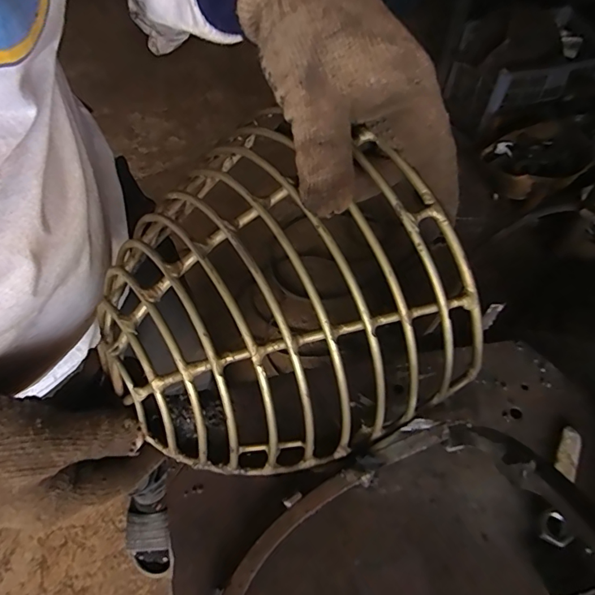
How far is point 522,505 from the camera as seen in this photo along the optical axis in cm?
26.3

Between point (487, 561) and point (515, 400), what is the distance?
10.4cm

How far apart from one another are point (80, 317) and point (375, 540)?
246 millimetres

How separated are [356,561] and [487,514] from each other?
84 mm

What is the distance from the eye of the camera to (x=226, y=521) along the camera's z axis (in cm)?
26.1

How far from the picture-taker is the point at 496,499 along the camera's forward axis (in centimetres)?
26.6

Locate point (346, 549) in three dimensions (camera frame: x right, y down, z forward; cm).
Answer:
(2.9, 14.7, 25.6)

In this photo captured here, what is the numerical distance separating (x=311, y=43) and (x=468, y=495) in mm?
268

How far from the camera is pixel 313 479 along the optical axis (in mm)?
272

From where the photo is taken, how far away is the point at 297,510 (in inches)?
10.05

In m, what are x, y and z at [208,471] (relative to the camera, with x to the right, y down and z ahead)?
(-0.056, 0.109, 0.274)

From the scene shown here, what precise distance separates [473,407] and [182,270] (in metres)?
0.214

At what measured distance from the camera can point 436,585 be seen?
247mm

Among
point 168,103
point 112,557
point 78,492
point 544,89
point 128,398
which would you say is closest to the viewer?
point 78,492

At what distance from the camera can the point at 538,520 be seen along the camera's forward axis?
10.16 inches

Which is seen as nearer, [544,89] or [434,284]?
[434,284]

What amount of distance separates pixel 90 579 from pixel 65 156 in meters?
1.021

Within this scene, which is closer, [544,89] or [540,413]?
[540,413]

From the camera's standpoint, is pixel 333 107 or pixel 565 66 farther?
pixel 565 66

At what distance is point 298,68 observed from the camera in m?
0.212

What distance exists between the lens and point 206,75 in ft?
5.685

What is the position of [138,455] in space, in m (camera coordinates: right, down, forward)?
(-0.100, 0.099, 0.276)

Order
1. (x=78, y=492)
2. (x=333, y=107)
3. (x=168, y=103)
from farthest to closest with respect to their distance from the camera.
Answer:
(x=168, y=103) → (x=78, y=492) → (x=333, y=107)
